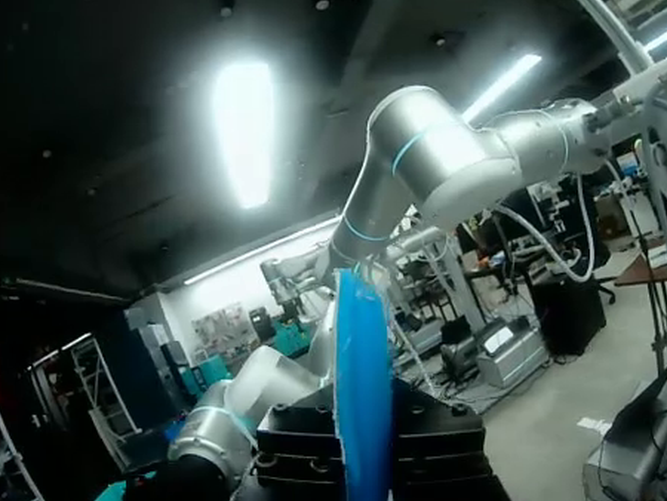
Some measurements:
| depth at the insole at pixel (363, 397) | 0.077 meters |
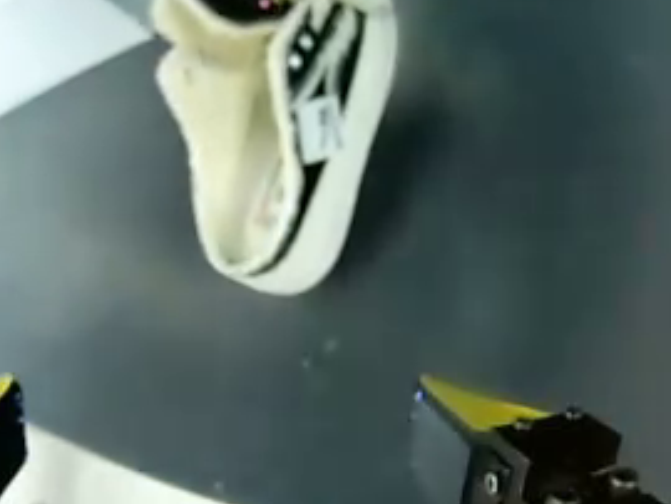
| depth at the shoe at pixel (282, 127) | 0.271 meters |
